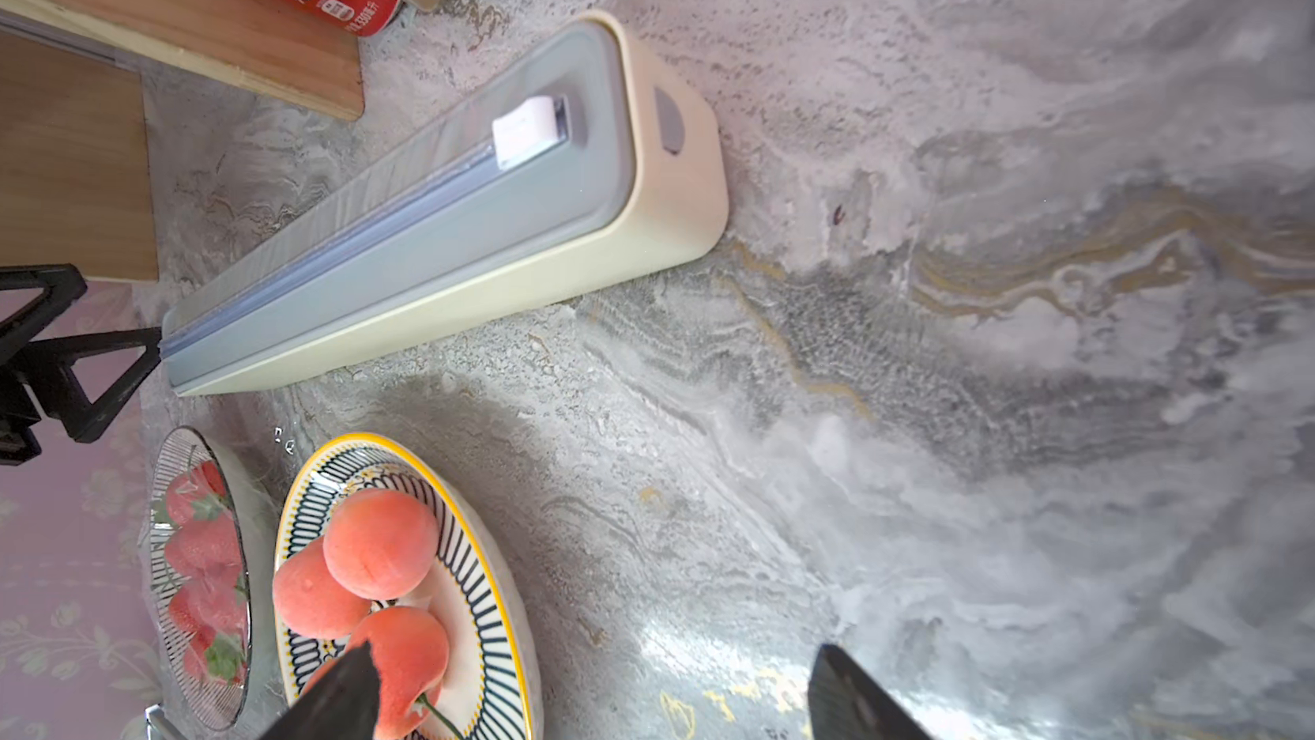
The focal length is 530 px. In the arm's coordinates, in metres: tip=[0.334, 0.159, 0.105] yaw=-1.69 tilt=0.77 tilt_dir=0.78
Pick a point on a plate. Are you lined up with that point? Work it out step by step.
Plate: at (492, 694)
Spot straight below the gripper: (768, 541)
Gap right in the image ≈ -0.123 m
Gap up in the image ≈ -0.088 m
Image right, in the arm's axes = (cos(yaw), sin(yaw)) = (cos(-1.69), sin(-1.69)) = (-0.119, -0.993)
Image up, in the arm's axes = (-sin(yaw), cos(yaw)) = (0.993, -0.119)
Move = gap right * image right + gap up * image up = -0.123 * (-0.119, -0.993) + (-0.088) * (0.993, -0.119) = (-0.073, 0.133) m
New position = tip + move = (0.334, 0.159) + (-0.073, 0.133) = (0.261, 0.292) m
Distance to move = sqrt((-0.073)^2 + 0.133^2) = 0.152 m
Lined up (within 0.02 m)? 0.152 >= 0.02, so no
